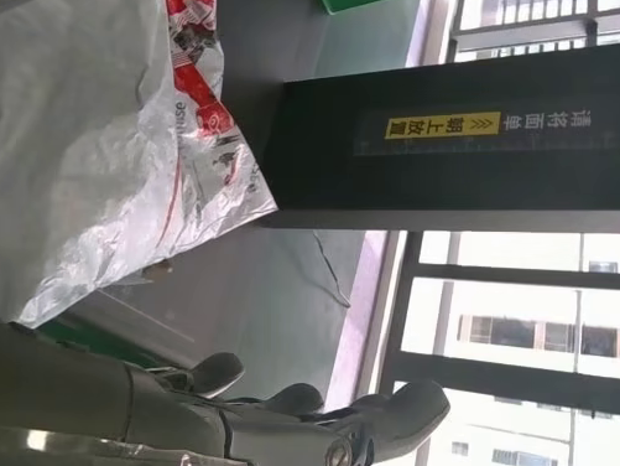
- front-most of the point at (458, 107), the point at (229, 138): the point at (229, 138)
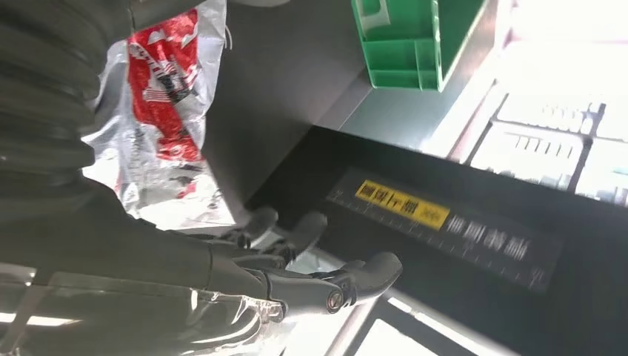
- front-most of the point at (227, 138), the point at (301, 140): the point at (227, 138)
